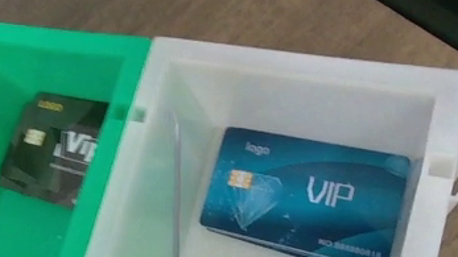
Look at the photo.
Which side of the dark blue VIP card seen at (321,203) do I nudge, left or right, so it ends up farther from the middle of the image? Left
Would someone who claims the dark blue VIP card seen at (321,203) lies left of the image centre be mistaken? Yes
